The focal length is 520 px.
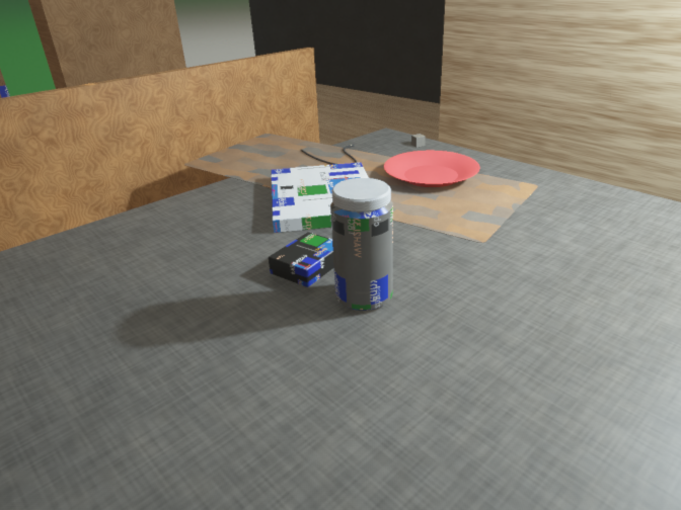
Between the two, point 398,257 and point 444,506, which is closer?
point 444,506

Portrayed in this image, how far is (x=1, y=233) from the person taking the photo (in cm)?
103.4

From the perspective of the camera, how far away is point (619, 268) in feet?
2.20

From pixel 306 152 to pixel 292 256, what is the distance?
0.49m

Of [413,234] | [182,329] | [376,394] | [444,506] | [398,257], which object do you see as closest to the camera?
[444,506]

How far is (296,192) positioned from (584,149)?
69.3cm

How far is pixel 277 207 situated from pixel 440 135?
764 millimetres

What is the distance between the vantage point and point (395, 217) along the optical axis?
2.733 ft

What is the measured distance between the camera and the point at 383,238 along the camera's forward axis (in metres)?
0.57

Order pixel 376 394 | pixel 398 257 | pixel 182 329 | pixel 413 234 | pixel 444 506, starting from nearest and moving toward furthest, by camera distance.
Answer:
pixel 444 506, pixel 376 394, pixel 182 329, pixel 398 257, pixel 413 234

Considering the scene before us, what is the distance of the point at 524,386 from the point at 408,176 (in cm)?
55.1

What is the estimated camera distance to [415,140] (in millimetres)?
1125

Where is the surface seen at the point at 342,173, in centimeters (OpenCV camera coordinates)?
(0.3, -15.0, 95.1)

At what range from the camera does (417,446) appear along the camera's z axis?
17.43 inches

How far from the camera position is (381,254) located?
579mm

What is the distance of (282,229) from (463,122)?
2.524 feet

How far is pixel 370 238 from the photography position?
0.56m

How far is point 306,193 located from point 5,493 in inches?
22.77

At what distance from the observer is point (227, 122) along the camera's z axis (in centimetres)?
128.3

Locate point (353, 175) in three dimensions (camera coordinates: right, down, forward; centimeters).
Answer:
(2.3, -14.4, 93.9)

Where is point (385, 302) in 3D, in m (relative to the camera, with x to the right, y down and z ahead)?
(0.054, 0.056, 0.616)

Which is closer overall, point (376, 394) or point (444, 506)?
point (444, 506)

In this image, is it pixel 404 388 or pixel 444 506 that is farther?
pixel 404 388
